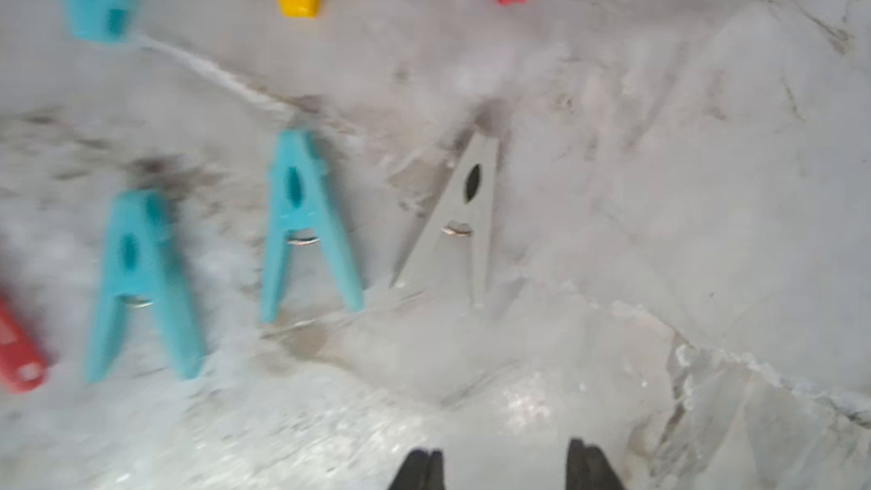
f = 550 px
Which way, left or right in the image, would the grey clothespin at (461, 215) be shoved if the teal clothespin at (298, 184) were pushed straight into it? Answer in JSON. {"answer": "right"}
Turn this picture upside down. Is the grey clothespin at (461, 215) then on the left or right of the teal clothespin at (298, 184)? Answer in JSON. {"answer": "left"}
